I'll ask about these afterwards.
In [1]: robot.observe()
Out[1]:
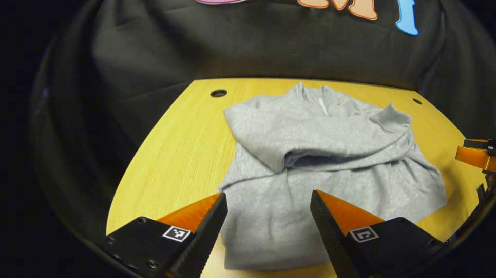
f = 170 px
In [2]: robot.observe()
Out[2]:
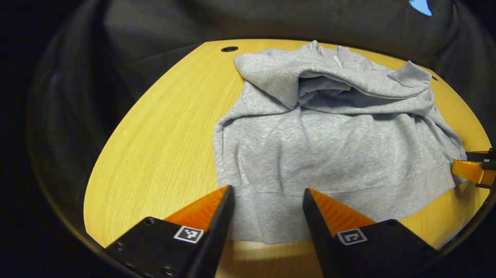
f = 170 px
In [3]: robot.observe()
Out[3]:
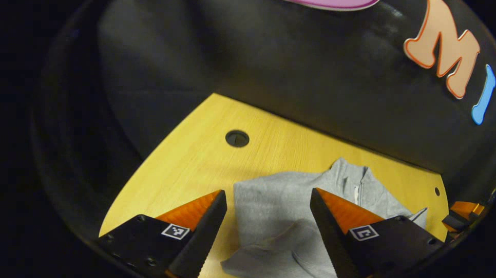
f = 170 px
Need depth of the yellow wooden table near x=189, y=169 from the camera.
It's about 29.2 centimeters away.
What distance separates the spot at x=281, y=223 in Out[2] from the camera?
The spot at x=281, y=223 in Out[2] sits about 12.7 centimeters away.
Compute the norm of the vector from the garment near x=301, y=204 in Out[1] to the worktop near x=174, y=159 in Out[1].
Around 24.9 centimeters, point to point.
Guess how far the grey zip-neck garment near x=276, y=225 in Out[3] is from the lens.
Looks like 23.0 centimeters.
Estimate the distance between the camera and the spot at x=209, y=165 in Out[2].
It's 18.3 centimeters away.
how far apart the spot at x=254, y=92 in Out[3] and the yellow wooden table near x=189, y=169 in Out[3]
roughly 26.9 centimeters
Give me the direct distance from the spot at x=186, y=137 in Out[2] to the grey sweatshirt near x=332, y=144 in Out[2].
Around 18.9 centimeters.
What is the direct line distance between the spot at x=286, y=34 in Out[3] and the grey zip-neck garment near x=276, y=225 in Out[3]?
About 40.5 centimeters apart.
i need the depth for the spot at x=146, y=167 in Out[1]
Depth: 28.8 centimeters.
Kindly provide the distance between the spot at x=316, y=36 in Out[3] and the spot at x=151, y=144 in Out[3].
Just about 72.7 centimeters.
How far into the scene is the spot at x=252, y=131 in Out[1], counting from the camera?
I'd say 30.2 centimeters.
